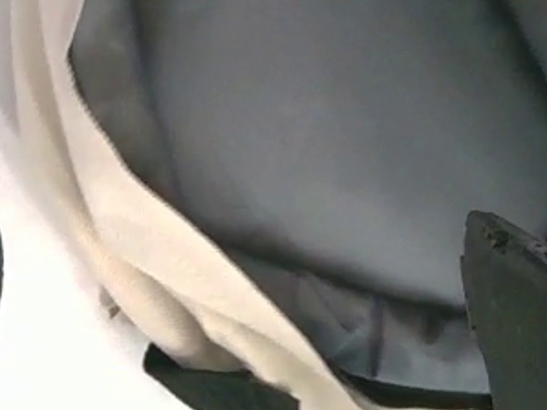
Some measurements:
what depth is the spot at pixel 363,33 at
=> 29.8 cm
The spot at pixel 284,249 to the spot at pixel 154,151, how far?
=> 6.8 cm
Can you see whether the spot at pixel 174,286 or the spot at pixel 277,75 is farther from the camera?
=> the spot at pixel 277,75
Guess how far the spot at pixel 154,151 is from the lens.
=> 26.6 cm
